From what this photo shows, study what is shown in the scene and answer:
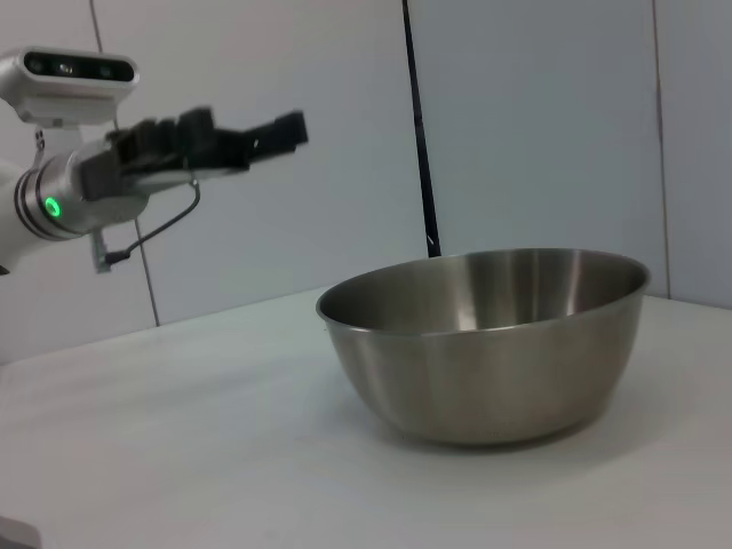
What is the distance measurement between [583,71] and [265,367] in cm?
45.1

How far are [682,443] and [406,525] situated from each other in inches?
6.95

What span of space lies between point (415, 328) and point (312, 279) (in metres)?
0.458

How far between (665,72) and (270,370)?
46.3cm

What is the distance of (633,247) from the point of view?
729mm

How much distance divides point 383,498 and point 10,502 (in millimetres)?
256

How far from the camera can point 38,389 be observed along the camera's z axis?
28.30 inches

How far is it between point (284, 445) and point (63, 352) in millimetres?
491

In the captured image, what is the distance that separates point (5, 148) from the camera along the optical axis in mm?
835

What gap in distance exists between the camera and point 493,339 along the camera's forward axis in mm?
391

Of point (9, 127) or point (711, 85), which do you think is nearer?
point (711, 85)

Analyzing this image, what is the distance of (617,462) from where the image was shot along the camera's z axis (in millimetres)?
406

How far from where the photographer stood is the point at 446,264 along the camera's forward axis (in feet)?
2.007

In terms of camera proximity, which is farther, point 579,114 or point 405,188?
point 405,188

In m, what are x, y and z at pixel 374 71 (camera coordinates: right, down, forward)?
(0.001, -0.300, 1.019)

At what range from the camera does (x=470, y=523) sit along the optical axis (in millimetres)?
365

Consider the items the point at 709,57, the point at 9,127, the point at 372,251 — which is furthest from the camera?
the point at 372,251

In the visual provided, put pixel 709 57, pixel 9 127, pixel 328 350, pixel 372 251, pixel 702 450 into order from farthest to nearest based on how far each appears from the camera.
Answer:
pixel 372 251 → pixel 9 127 → pixel 328 350 → pixel 709 57 → pixel 702 450

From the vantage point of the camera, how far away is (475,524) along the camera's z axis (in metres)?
0.363

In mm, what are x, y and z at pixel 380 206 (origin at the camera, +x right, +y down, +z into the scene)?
(10, -108, 1064)

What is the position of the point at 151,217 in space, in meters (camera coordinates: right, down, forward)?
(-0.293, -0.077, 0.917)

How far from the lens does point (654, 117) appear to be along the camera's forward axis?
665 millimetres

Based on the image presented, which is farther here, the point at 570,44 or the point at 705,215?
the point at 570,44
